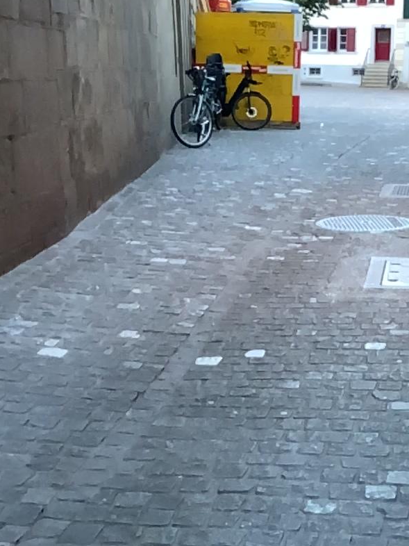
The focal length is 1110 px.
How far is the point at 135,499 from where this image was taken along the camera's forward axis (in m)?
3.13

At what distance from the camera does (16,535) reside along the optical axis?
2.93m

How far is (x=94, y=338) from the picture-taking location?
15.4ft

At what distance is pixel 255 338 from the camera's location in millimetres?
4638
